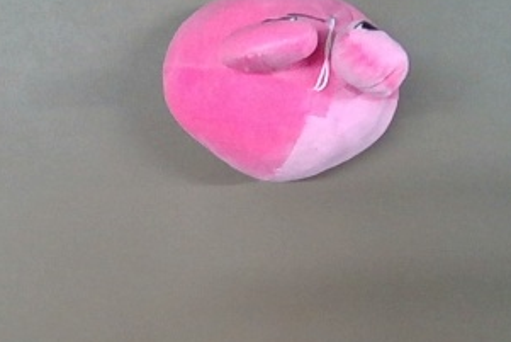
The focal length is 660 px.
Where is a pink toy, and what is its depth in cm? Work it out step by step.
Pixel: (280, 77)
Edges: (199, 9), (366, 148)
Size in the image = √((366 − 199)² + (148 − 9)²) = 217 px
Physical size ≈ 18.6 cm
Depth = focal length × physical size ÷ size in the image = 660 × 18.6 ÷ 217 = 56.6 cm
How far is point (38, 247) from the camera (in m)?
0.637
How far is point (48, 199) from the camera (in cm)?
62.6
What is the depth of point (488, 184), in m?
0.609
